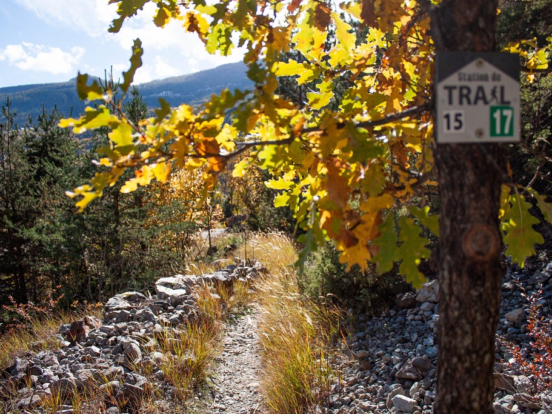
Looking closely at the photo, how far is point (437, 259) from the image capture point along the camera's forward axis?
108 centimetres

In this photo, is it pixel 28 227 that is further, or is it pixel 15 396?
pixel 28 227

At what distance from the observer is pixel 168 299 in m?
4.77

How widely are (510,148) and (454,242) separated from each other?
4.07 metres

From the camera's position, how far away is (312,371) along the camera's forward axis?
9.85 feet

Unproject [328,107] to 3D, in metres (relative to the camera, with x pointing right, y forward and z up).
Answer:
(1.04, 8.02, 1.96)

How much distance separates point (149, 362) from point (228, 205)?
12984mm

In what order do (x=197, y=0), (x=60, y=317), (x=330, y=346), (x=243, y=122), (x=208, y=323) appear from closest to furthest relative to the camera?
(x=243, y=122), (x=197, y=0), (x=330, y=346), (x=208, y=323), (x=60, y=317)

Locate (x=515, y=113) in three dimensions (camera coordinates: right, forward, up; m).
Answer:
(0.60, 1.01, 0.23)

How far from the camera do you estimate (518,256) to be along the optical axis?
48.4 inches

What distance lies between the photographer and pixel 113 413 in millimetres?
2876

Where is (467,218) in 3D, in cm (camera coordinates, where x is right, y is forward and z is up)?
(47, 101, -3)

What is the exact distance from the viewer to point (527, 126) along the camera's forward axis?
150 inches

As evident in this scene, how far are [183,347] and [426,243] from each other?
10.1 ft

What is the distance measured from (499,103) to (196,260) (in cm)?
741

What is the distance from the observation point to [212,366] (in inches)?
146

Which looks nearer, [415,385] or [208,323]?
[415,385]

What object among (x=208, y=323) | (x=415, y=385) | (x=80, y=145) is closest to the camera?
(x=415, y=385)

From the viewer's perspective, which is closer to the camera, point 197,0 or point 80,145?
point 197,0

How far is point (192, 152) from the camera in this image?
1148 millimetres

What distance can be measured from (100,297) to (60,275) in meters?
1.57

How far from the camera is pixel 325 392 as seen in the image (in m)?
2.86

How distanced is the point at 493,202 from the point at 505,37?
2.36 ft
